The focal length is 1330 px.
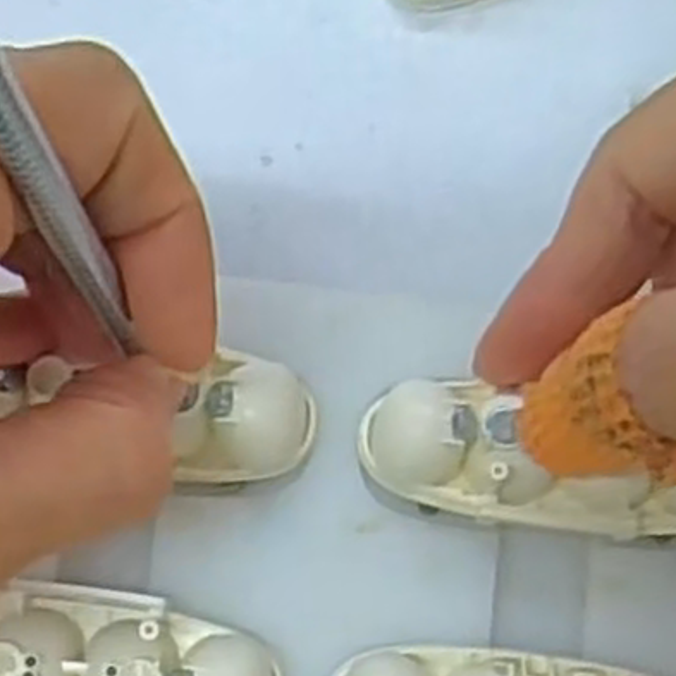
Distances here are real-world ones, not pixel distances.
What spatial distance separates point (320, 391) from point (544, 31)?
0.310 feet

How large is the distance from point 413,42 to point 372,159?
0.027 metres

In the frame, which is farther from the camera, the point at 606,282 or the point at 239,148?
the point at 239,148

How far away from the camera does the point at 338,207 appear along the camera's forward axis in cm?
26.1

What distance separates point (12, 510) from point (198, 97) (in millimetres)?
123

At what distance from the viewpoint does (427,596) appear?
0.728 ft

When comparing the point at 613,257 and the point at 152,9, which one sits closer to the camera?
the point at 613,257

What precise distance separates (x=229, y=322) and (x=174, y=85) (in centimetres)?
6.1

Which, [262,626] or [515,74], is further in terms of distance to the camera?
[515,74]

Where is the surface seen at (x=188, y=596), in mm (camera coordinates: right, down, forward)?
(-25, 43, 220)

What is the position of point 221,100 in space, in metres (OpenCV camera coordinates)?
(-0.023, -0.047, 0.267)

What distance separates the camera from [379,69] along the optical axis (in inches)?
10.66

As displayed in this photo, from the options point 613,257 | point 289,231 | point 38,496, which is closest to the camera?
point 38,496

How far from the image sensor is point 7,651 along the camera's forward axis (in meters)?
0.203

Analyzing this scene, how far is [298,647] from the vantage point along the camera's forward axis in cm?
21.9

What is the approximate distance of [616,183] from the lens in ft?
0.663

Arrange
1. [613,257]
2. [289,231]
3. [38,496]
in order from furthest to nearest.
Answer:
[289,231]
[613,257]
[38,496]

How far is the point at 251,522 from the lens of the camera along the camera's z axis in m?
0.226

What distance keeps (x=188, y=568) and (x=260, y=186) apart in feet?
0.260

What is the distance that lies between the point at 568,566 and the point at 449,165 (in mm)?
84

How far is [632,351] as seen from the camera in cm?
18.1

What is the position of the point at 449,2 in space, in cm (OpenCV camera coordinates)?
(2.2, -6.7, 27.3)

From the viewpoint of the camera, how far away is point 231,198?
10.24 inches
